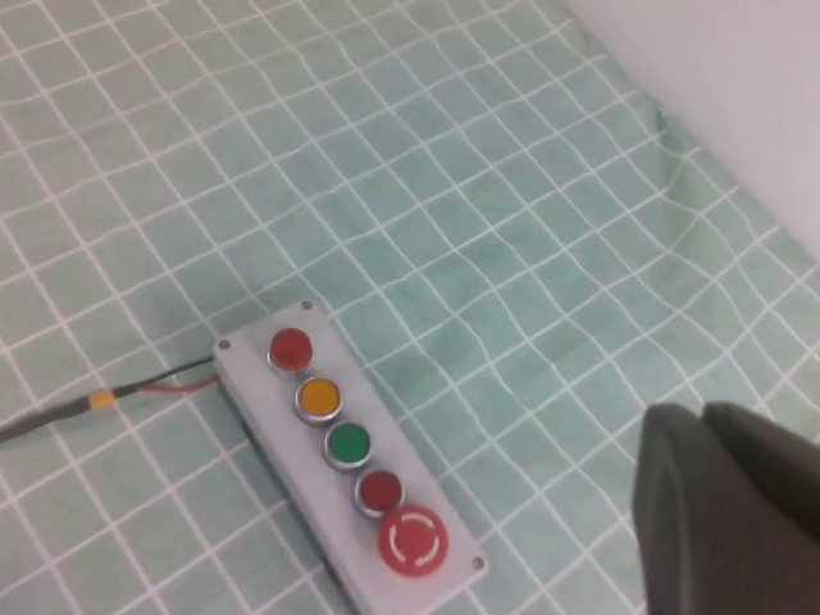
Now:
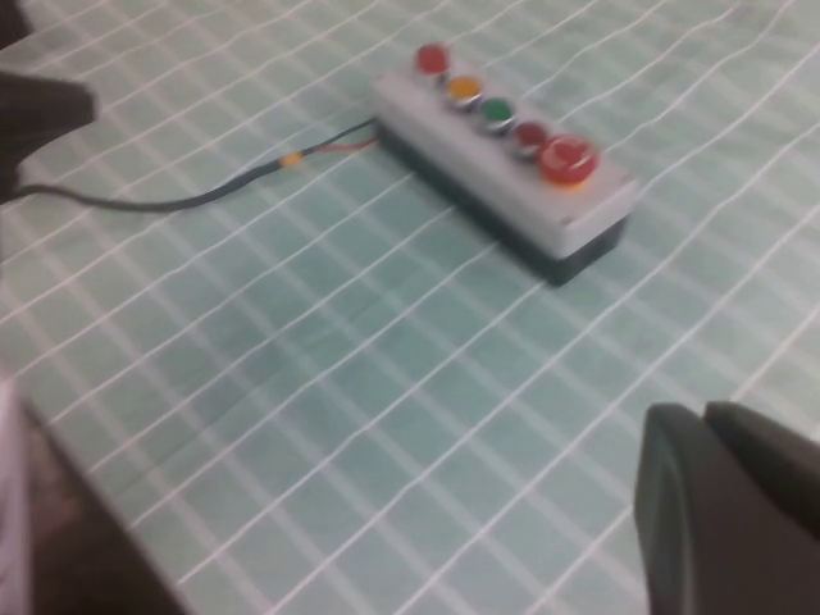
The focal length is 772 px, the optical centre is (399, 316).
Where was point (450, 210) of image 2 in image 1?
[278, 507]
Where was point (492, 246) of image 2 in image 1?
[317, 570]
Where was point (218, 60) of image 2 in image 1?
[47, 216]
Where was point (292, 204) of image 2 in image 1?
[92, 465]
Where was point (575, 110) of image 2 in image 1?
[453, 379]
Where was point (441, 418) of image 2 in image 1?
out of view
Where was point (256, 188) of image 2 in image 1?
[50, 433]
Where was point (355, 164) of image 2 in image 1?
[181, 414]
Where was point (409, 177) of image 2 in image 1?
[241, 447]
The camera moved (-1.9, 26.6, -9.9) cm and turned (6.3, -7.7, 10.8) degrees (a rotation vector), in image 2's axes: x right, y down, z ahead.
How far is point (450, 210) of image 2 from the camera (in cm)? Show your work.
Same point in image 1: (278, 507)
Lens distortion: small
Without the rotation = (278, 507) rotated by (-6.3, 7.7, -10.8) degrees = (427, 608)
Shift in y = 608 - 210 = 398 px
Pixels from centre = 608 - 316 = 292 px
Depth = (focal length * move down - pixels from centre * move ahead) / shift = (772 * 26.6 - 292 * (-9.9)) / 398 = (20535.2 - (-2890.8)) / 398 = 23426 / 398 = 58.9 cm
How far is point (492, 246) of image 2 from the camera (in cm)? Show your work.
Same point in image 1: (317, 570)
Lens distortion: small
Without the rotation = (317, 570) rotated by (-6.3, 7.7, -10.8) degrees = (479, 669)
Shift in y = 669 - 246 = 423 px
Pixels from centre = 669 - 316 = 353 px
Depth = (focal length * move down - pixels from centre * move ahead) / shift = (772 * 26.6 - 353 * (-9.9)) / 423 = (20535.2 - (-3494.7)) / 423 = 24029.9 / 423 = 56.8 cm
